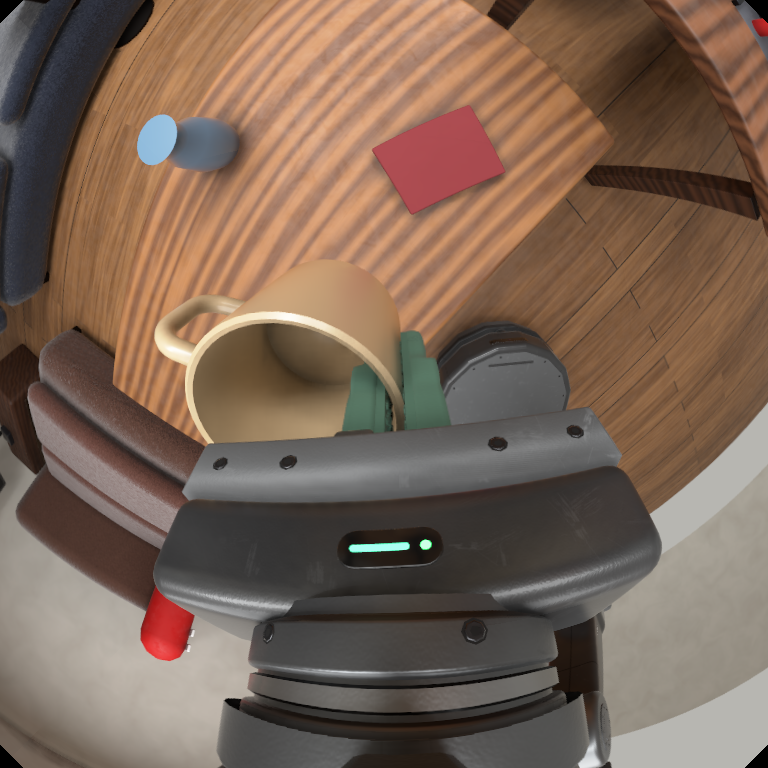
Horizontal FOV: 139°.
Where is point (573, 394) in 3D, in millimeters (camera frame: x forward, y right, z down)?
(1388, 943, 52)

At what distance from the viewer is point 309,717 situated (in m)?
0.02

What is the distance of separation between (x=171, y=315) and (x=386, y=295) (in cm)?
11.7

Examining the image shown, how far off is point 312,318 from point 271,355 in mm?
117

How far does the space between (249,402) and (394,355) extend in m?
0.09

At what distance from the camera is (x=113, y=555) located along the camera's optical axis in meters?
1.32

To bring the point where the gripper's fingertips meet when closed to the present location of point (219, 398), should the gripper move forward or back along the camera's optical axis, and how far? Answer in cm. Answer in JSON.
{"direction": "back", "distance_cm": 1.9}

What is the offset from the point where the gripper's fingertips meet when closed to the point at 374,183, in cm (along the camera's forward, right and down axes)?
(39.3, -2.5, -38.9)

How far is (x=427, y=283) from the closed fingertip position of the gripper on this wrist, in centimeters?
56.2

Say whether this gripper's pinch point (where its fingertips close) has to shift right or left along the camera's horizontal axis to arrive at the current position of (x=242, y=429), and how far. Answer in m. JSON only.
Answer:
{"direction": "left", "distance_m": 0.081}

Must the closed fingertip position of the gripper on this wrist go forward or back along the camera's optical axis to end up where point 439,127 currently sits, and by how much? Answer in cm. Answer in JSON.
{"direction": "forward", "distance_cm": 30.0}

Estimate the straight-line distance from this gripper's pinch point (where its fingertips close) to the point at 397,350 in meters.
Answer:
0.03

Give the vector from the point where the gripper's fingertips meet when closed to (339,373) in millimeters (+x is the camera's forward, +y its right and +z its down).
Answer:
(54, -37, 10)

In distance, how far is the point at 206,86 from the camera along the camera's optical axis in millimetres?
656

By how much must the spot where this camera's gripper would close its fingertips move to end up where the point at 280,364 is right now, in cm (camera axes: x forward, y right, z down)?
(4.7, -7.7, 0.4)

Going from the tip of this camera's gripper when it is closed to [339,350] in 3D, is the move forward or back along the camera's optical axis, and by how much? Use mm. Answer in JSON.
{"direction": "forward", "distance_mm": 44}

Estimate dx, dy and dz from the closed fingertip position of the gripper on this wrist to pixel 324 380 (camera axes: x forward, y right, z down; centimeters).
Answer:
(5.7, -4.8, 1.5)

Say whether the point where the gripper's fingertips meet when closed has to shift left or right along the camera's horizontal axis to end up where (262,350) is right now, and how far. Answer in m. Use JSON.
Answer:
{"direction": "left", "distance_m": 0.084}

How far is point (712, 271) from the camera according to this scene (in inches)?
36.69

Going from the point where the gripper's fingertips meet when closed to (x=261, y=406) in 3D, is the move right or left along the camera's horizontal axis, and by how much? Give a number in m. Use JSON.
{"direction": "left", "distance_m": 0.078}
